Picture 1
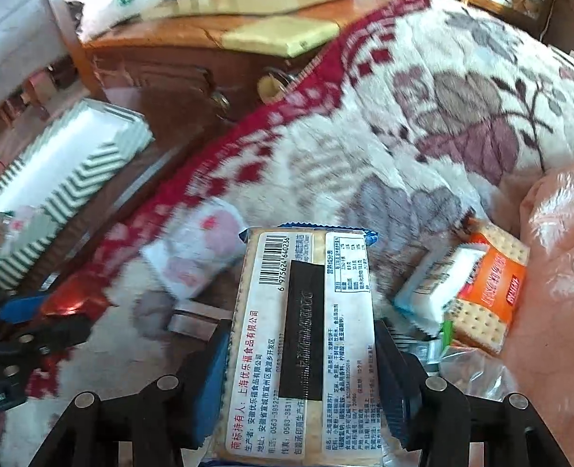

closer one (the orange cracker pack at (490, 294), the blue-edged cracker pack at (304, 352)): The blue-edged cracker pack
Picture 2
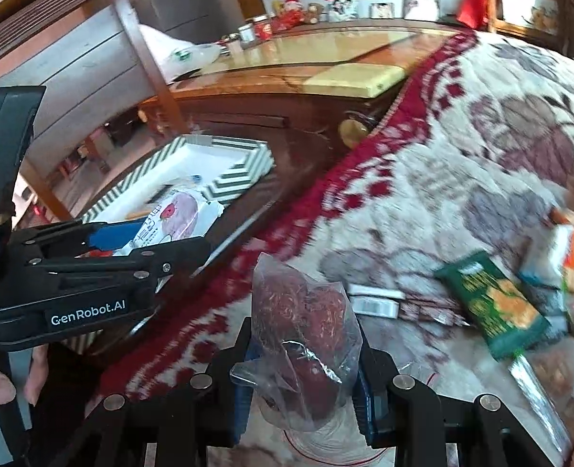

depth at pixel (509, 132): 30.0 cm
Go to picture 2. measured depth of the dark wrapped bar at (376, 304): 19.5 cm
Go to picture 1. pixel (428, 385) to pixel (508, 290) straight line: 16.4 cm
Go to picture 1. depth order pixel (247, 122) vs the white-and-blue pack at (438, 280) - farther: Pixel (247, 122)
